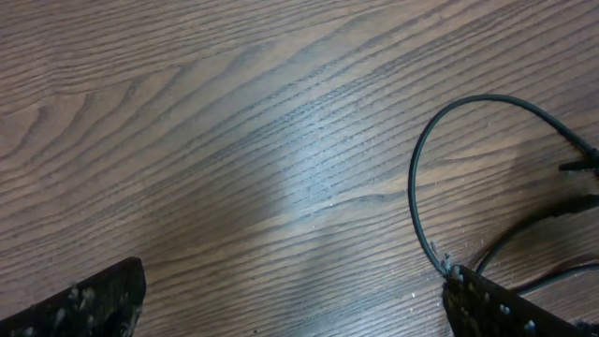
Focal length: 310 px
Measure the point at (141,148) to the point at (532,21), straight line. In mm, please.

308

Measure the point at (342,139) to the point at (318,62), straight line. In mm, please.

59

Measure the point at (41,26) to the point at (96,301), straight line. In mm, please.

222

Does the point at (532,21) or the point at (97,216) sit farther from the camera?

point at (532,21)

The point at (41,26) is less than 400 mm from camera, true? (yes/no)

Yes

